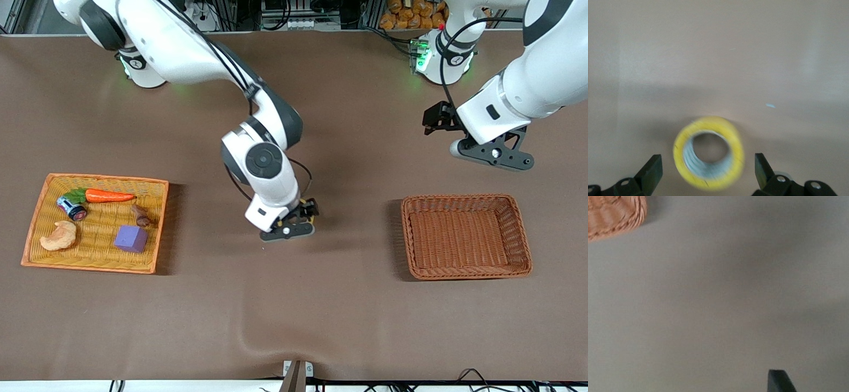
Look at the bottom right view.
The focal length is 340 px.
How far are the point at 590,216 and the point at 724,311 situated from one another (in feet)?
0.951

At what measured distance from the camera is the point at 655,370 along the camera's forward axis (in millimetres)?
652

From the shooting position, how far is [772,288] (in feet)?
2.074

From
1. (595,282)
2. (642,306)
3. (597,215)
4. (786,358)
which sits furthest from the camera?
(786,358)

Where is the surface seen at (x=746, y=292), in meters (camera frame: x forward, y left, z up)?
(0.624, -0.050, 0.004)

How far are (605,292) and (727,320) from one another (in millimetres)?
229

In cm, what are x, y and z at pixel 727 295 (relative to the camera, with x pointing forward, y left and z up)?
(61.8, -1.5, -0.2)

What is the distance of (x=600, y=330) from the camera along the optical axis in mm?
593

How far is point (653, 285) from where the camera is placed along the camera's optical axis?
57.9 centimetres

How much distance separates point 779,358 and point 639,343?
11.13 inches

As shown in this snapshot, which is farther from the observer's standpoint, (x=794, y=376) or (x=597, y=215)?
(x=794, y=376)

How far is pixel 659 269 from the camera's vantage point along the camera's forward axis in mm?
569

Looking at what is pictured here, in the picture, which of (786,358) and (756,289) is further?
(786,358)

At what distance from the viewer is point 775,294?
0.638 meters

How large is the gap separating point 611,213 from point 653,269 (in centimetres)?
12.3

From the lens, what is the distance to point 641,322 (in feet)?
1.981

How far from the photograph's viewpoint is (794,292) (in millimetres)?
646

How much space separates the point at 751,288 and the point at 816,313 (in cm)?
14.9

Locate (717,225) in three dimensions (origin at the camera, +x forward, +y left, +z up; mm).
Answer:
(559, 3, 115)

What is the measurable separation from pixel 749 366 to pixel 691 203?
1.147 ft

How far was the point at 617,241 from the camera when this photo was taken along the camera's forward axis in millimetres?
534

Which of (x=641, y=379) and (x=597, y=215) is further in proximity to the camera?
(x=641, y=379)

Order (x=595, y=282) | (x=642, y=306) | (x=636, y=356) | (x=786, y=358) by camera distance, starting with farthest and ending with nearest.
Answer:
(x=786, y=358) > (x=636, y=356) > (x=642, y=306) > (x=595, y=282)
